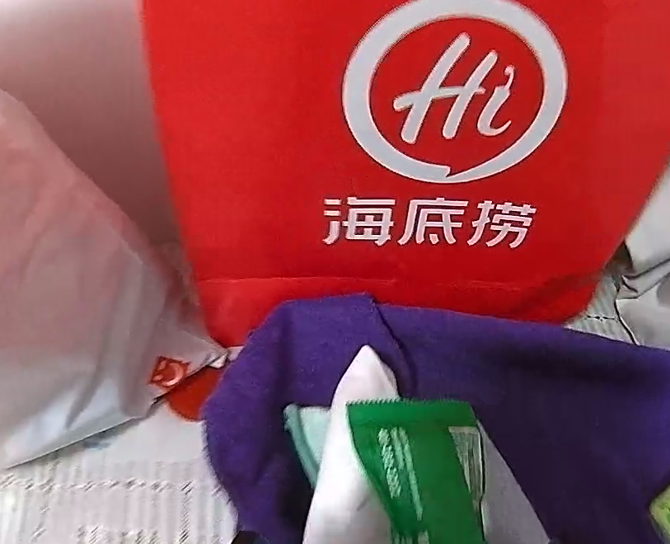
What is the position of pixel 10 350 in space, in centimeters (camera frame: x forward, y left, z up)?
(16.9, 12.8, -2.1)

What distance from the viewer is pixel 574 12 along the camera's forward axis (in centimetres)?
15.7

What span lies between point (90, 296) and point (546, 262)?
0.728 feet

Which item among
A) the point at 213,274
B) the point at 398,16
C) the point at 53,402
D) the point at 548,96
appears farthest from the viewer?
the point at 213,274

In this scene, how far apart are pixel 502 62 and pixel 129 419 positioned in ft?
0.771

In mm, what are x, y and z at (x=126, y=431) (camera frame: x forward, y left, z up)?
(245, 113, -77)

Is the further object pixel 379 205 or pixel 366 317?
pixel 366 317

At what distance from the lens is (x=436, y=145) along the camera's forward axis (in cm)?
20.0

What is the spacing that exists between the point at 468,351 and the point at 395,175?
107 millimetres

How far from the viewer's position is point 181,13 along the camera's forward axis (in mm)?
156

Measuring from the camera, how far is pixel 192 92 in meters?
0.179

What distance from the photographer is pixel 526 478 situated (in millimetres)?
227

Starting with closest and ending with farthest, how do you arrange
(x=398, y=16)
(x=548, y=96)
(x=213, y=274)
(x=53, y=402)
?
1. (x=398, y=16)
2. (x=548, y=96)
3. (x=53, y=402)
4. (x=213, y=274)

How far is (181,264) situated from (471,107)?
168 millimetres

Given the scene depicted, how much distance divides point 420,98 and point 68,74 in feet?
0.691

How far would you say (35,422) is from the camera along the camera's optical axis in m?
0.200

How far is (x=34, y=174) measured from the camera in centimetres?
17.5

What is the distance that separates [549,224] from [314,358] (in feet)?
0.435

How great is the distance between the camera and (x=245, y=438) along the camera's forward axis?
7.94 inches

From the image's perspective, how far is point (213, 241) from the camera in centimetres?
23.4

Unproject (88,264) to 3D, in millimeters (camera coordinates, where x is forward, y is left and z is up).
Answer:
(205, 107, 9)

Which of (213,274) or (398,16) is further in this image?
(213,274)
